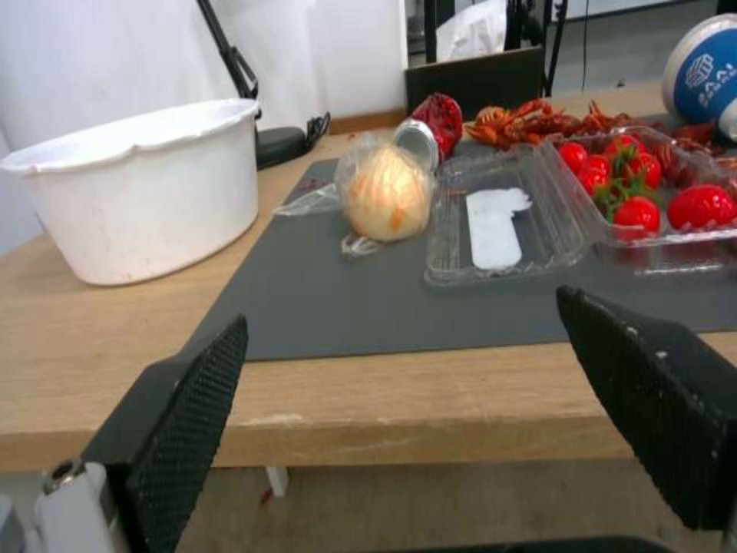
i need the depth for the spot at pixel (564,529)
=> That's 90.3 centimetres.
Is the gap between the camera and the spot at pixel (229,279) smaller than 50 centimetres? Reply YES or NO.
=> YES
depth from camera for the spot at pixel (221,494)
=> That's 112.4 centimetres.
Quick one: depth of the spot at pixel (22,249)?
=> It's roughly 46.1 centimetres from the lens.
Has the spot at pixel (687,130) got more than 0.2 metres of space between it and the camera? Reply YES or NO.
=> YES
